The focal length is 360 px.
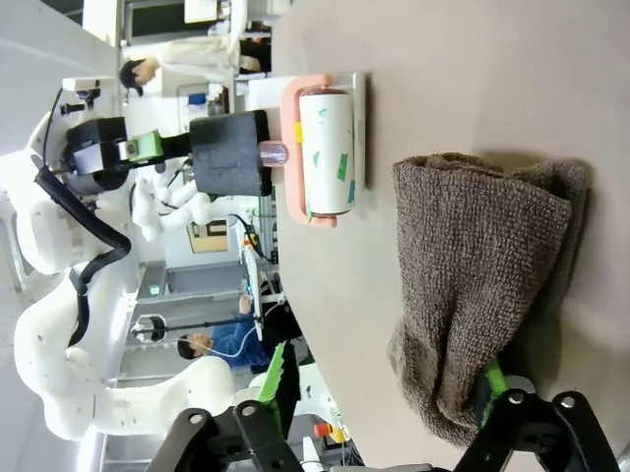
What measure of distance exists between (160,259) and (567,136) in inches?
231.31

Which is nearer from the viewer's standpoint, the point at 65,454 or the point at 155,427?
the point at 155,427

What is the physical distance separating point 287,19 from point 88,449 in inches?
141.01

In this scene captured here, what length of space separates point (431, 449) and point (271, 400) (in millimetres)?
210

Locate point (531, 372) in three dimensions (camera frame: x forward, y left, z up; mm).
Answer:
(147, -110, -62)

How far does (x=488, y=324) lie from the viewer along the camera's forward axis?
110 mm

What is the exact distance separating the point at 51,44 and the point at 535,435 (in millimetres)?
4029

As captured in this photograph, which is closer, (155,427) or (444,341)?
(444,341)

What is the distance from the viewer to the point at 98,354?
131.50 inches

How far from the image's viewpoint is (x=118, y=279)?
172.14 inches

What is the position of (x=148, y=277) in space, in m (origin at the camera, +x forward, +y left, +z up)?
(5.297, 2.554, -0.491)

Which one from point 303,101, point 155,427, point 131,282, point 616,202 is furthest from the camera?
point 131,282

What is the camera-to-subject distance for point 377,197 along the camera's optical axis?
30.1cm

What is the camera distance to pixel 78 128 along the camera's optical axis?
0.33m

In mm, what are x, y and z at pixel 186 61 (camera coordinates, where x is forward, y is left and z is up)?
(1772, 697, 1052)

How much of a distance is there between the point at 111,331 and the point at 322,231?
425.6 cm

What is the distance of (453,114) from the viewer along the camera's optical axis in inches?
7.44

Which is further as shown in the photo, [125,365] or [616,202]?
[125,365]

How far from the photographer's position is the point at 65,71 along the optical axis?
2.85 metres

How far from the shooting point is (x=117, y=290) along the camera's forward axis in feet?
14.04

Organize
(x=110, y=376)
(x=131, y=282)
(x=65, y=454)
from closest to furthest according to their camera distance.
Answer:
1. (x=65, y=454)
2. (x=110, y=376)
3. (x=131, y=282)

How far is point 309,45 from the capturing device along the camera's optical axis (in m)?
0.42

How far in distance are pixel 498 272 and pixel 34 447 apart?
114.61 inches
